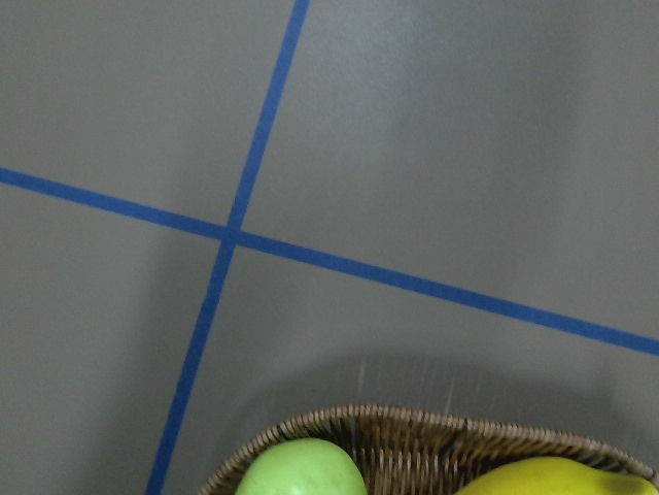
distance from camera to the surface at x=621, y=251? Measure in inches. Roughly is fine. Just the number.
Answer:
12
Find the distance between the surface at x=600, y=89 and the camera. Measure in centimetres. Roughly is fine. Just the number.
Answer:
32
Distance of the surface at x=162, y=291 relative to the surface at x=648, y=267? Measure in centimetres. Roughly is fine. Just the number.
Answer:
32
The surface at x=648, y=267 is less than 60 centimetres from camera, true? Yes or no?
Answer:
yes
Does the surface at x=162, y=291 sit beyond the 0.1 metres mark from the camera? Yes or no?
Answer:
yes
